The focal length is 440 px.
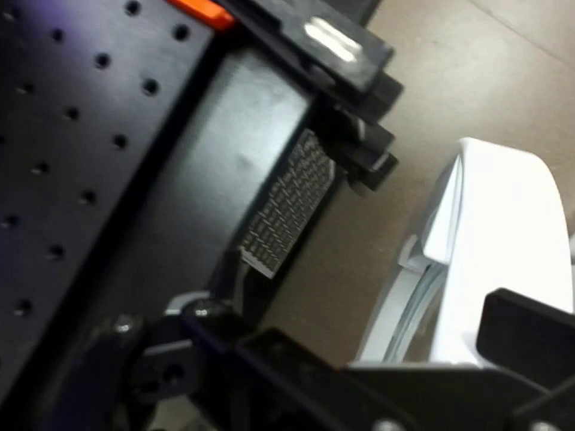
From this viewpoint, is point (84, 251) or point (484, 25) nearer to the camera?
point (84, 251)

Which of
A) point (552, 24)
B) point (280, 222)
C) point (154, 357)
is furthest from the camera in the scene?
point (552, 24)

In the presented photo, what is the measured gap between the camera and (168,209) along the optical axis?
7.03 inches

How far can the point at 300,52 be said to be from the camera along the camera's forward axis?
14.9cm

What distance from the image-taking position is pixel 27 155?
0.573ft

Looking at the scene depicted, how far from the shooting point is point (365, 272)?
34.63 inches

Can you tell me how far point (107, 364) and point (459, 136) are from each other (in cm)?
89.7

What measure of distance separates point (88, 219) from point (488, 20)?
0.955 m

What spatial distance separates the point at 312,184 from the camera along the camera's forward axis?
0.603 metres

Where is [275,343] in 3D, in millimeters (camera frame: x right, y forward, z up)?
(-3, 95, -28)

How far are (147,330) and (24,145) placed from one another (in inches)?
4.49

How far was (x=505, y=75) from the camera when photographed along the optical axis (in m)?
0.882

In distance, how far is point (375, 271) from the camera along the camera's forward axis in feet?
2.878

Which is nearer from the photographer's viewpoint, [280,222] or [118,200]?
[118,200]

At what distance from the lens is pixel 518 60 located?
34.69 inches

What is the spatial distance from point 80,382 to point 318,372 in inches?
1.88

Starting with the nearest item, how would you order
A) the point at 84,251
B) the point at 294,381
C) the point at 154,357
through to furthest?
the point at 294,381 → the point at 154,357 → the point at 84,251

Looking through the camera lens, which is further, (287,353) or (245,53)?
(245,53)

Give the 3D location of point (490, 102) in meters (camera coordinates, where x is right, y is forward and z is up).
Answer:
(0.401, 0.881, 0.223)

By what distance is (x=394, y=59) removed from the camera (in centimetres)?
91.2

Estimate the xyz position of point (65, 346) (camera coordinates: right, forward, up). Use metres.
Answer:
(-0.092, 0.179, -0.054)

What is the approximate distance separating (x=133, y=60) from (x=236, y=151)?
0.176 ft

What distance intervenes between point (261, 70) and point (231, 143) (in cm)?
3.2
